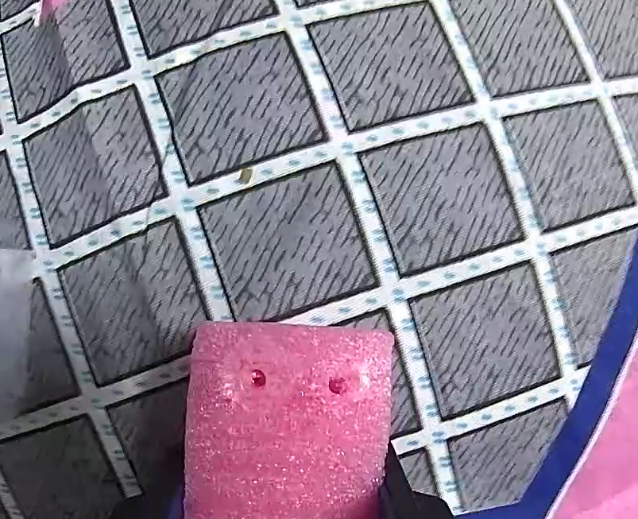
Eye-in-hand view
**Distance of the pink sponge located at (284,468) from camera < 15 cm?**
yes

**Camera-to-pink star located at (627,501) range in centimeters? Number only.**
11.9

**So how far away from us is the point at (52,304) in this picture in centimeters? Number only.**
11.5

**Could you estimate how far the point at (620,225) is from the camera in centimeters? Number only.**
12.4

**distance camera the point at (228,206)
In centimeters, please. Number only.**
11.9

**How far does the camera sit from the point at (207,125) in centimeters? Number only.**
11.9

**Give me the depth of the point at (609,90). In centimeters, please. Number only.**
12.5

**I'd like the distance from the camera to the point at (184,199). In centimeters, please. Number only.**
11.9

